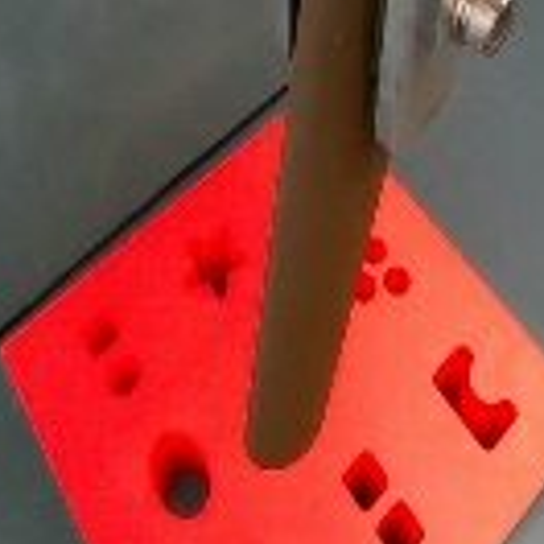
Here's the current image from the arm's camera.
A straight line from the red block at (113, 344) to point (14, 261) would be 10 cm long.
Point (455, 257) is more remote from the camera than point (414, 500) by 5 cm.
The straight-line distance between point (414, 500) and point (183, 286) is 16 cm.
